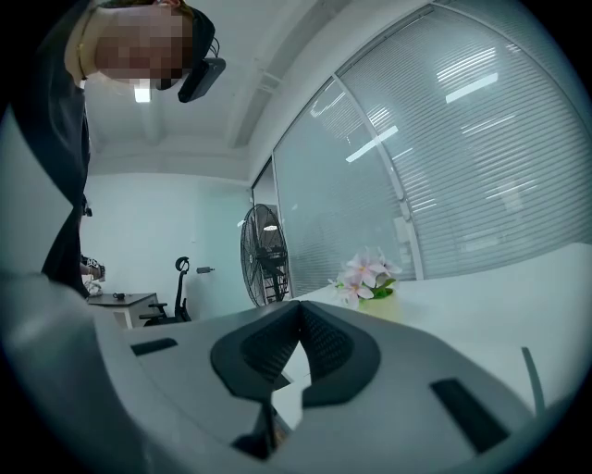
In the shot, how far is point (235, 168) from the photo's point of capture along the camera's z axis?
90.00 inches

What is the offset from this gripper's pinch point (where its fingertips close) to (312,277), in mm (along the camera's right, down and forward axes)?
(114, 296, 982)

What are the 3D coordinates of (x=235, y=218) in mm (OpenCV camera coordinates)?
(-980, -229, 2046)

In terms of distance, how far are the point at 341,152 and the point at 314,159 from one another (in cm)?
27.2

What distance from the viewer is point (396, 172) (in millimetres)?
561

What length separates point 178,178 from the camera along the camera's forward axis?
1703mm

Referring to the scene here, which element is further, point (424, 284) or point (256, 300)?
point (256, 300)

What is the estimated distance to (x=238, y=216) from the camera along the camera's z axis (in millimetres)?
2080

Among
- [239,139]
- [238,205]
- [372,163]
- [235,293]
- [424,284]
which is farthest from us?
[239,139]

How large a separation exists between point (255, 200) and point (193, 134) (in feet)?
6.066

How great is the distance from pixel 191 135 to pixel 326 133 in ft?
8.858

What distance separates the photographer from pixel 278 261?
0.995 metres

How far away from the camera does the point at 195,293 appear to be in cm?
150.2

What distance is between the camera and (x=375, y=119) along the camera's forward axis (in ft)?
1.987

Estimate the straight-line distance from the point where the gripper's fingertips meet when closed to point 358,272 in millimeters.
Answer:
184

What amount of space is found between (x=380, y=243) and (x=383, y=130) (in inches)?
23.76

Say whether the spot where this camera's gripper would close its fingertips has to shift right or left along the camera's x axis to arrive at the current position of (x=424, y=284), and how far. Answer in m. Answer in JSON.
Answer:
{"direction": "right", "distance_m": 0.492}

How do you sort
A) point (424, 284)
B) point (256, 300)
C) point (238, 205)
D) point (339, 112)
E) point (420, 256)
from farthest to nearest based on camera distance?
point (238, 205) > point (256, 300) > point (339, 112) > point (420, 256) > point (424, 284)

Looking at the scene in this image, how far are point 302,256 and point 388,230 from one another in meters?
0.718

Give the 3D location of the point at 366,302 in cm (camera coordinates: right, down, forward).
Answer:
(14.7, 14.8, 26.7)

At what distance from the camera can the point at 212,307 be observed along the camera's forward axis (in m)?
1.549

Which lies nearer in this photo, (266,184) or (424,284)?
(424,284)

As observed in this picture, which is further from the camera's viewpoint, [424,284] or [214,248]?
[214,248]

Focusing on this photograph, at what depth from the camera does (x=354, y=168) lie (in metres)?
0.752

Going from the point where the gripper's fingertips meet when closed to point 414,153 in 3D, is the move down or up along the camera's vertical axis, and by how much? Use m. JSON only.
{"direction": "up", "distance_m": 0.423}

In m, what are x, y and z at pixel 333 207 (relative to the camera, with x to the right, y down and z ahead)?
(0.230, -0.172, 0.902)

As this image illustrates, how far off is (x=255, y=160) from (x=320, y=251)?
1.924 meters
